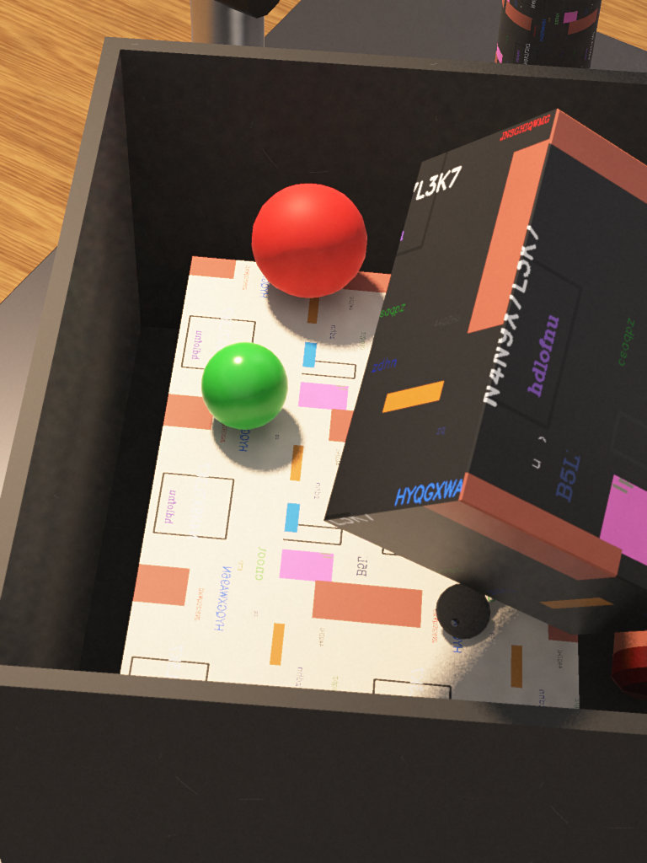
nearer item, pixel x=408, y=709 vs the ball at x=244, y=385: pixel x=408, y=709
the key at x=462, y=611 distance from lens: 860 mm
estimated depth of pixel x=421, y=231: 826 mm
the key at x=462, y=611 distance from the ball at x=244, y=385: 152 mm
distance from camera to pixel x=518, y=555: 769 mm
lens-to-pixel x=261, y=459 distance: 925 mm
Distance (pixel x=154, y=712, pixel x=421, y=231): 238 mm
